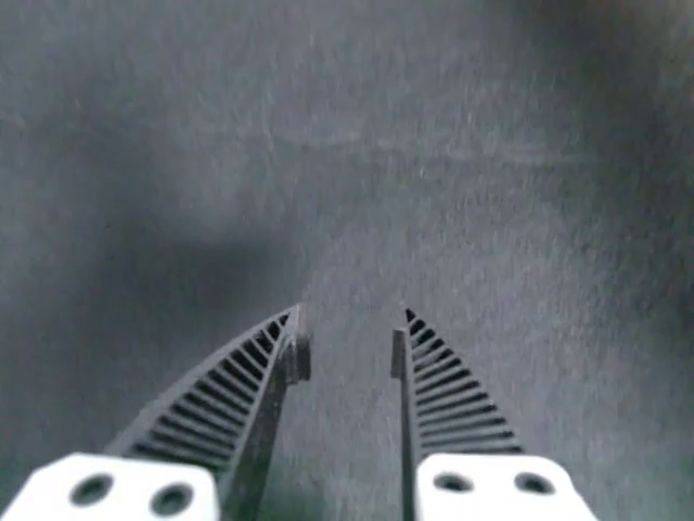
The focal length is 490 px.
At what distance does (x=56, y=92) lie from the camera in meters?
0.242

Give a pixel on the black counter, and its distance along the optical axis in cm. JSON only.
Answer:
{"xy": [488, 163], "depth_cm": 21.3}

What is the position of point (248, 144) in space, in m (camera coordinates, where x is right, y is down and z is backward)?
(-0.040, -0.050, -0.225)

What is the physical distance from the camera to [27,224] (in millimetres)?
228

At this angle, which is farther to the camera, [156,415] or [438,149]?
[438,149]

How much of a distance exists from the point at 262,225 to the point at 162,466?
150 millimetres

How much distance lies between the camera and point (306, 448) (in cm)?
19.6

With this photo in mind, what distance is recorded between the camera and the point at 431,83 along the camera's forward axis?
22.4cm

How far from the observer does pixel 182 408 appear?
0.295 ft

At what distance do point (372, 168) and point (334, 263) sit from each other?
45mm

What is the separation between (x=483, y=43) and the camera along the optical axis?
0.740 ft

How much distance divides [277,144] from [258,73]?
1.48 inches

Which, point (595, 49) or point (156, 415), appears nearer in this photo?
point (156, 415)

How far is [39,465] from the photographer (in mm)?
204

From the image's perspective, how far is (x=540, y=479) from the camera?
0.249 feet

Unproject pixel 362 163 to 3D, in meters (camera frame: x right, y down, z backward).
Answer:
(0.011, -0.040, -0.218)

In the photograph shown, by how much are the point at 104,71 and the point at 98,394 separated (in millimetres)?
152

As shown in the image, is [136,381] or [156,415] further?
[136,381]
